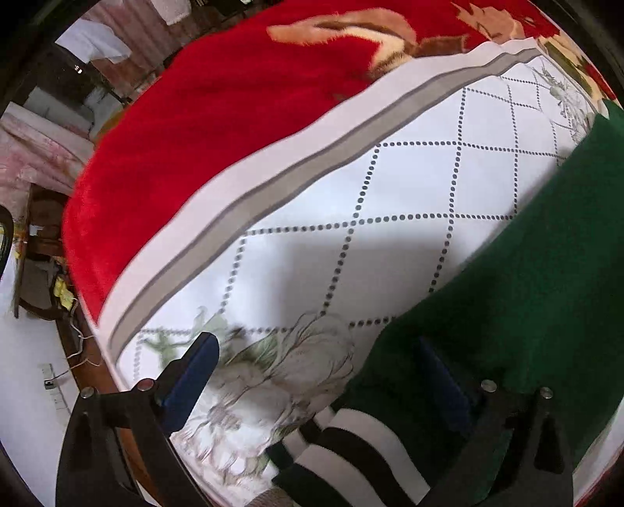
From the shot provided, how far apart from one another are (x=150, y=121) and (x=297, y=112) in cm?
14.8

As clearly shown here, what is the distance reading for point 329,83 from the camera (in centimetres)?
13.3

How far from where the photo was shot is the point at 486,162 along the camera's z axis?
0.114 meters

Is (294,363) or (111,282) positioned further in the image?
(111,282)

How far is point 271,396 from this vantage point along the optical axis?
0.109m

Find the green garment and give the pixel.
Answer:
(526, 280)

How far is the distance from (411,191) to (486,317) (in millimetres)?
78

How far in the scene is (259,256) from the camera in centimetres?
12.2

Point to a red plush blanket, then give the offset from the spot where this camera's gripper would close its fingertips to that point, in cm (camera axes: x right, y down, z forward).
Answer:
[214,117], offset (-7.3, -14.3, 1.0)

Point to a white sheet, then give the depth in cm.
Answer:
[390, 188], 12.0 cm

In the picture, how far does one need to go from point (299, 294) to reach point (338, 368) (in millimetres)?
42

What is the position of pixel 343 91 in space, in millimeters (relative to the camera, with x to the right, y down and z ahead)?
(20, -119, 132)

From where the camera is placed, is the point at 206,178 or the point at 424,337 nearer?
the point at 424,337

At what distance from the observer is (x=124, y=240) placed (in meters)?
0.137

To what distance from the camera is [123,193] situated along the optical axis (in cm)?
14.8

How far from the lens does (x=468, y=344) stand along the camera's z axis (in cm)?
9.2

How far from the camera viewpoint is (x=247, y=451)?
102mm

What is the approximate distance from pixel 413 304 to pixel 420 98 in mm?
137

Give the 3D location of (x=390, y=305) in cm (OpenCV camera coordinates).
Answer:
(3.8, 2.1, 11.3)

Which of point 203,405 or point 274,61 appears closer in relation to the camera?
point 203,405
